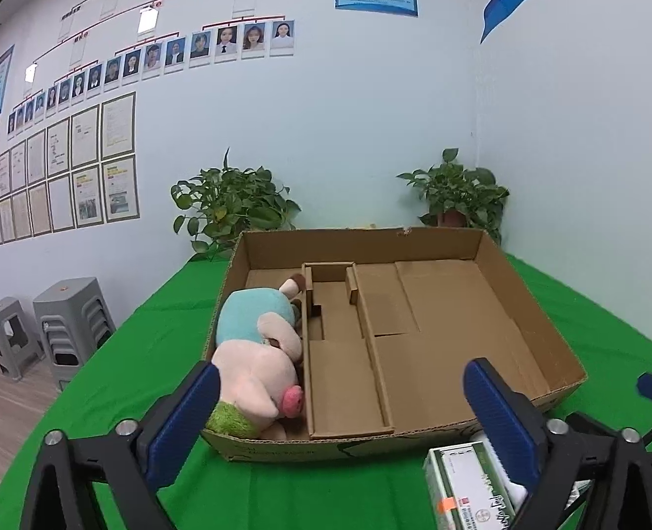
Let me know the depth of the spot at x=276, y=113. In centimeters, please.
Close to 118.1 cm.
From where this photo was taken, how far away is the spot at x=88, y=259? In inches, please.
Maybe 51.0 in.
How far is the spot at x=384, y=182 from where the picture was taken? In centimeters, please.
130.8 cm or so.
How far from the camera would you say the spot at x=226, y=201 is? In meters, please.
I'd estimate 1.056 m.
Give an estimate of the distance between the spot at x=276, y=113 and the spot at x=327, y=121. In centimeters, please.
Estimated: 22.6 cm.
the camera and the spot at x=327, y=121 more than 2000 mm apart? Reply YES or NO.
NO.
